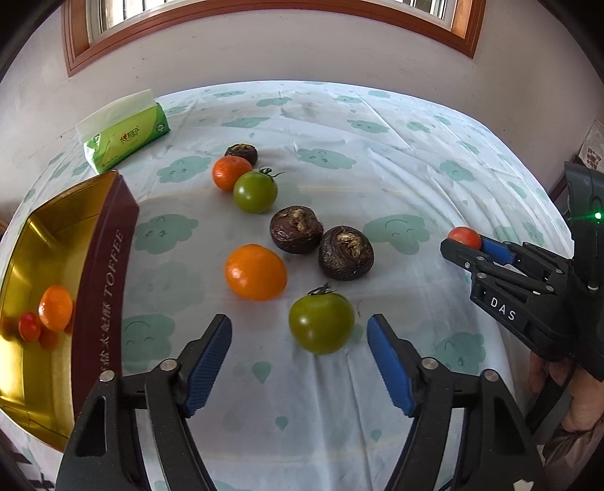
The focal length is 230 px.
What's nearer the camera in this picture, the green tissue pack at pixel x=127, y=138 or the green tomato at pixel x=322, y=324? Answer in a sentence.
The green tomato is closer.
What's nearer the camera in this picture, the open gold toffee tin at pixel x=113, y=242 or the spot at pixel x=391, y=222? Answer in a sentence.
The open gold toffee tin at pixel x=113, y=242 is closer.
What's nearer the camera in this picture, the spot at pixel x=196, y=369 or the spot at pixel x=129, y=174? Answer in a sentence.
The spot at pixel x=196, y=369 is closer.
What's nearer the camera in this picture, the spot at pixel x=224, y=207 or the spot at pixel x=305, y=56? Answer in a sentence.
The spot at pixel x=224, y=207 is closer.
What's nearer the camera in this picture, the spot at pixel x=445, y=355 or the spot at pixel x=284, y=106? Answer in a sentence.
The spot at pixel x=445, y=355 is closer.
